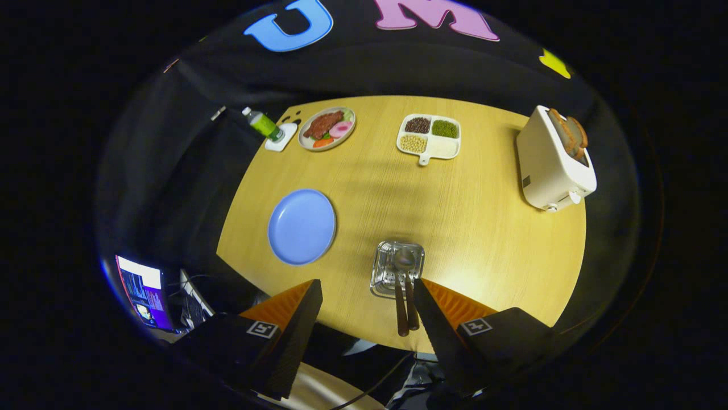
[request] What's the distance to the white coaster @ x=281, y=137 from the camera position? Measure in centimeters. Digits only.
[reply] 60.6
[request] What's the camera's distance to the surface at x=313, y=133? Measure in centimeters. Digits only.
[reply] 53.8
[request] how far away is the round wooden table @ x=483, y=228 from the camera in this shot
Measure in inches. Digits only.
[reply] 12.9
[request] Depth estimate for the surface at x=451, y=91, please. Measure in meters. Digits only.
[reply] 0.451
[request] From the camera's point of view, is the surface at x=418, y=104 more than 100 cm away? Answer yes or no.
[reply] No
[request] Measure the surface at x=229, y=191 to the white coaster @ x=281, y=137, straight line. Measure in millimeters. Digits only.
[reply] 505
